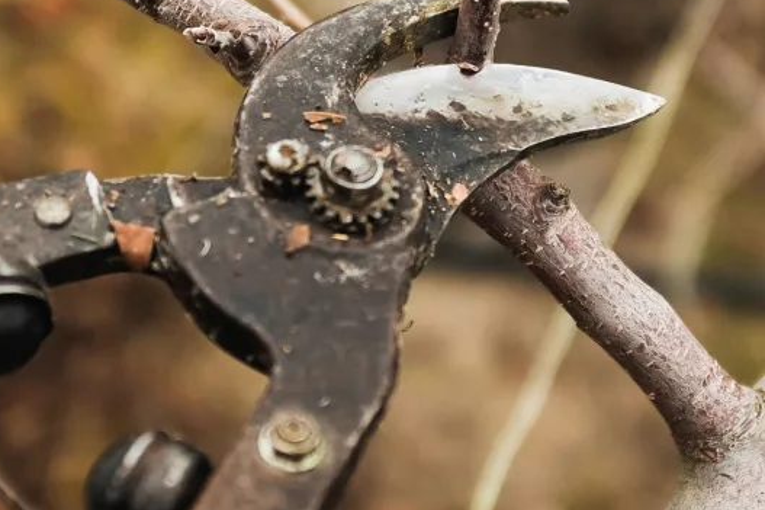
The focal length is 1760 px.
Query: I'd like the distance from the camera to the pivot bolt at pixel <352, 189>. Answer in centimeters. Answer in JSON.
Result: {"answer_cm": 34.3}
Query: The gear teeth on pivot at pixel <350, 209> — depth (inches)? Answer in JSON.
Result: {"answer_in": 13.6}
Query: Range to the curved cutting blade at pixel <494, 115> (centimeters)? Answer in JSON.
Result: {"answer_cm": 36.2}
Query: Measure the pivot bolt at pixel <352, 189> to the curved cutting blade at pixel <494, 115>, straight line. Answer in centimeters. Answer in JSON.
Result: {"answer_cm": 3.8}
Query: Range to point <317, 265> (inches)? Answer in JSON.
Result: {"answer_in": 13.5}
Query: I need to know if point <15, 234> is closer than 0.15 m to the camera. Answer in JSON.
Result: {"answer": false}
